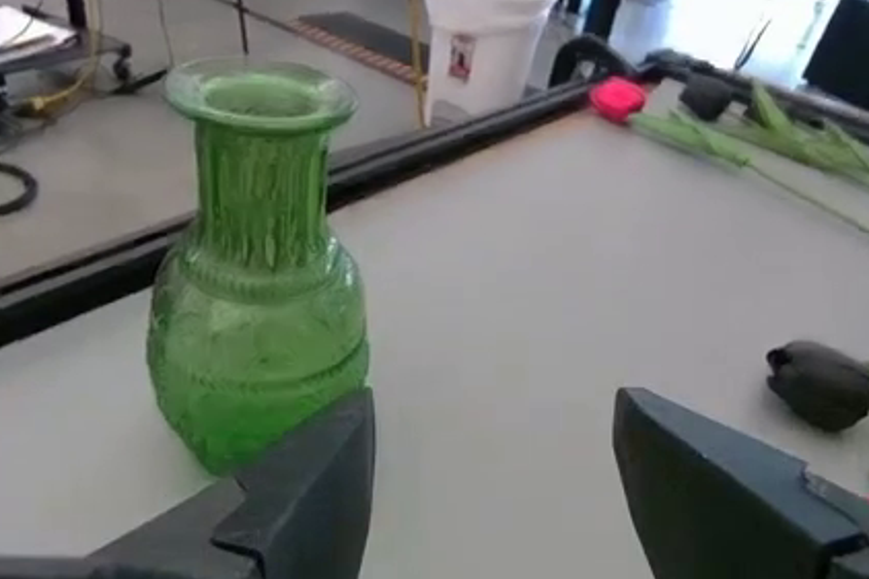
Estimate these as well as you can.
Query: How far do I shift left or right to line up with the green vase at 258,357?
(a) right 0.06 metres (b) left 0.06 metres
Result: b
Query: Which way should the end effector shift to line up with the black tulip bud at 826,386, left or right?
(a) left (b) right
Result: b
Query: Is the gripper going to be short of the black tulip bud at 826,386 even after moving 0.3 metres in the direction it points?
(a) No (b) Yes
Result: a
